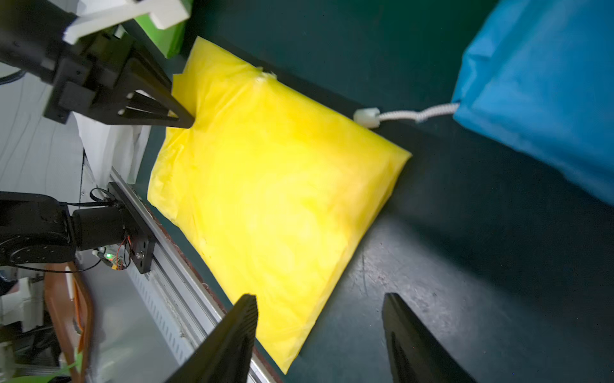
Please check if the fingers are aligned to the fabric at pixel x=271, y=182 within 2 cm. nope
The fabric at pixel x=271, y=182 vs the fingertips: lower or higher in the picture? higher
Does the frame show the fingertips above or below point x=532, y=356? above
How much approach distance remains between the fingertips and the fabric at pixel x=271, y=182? 0.090 m
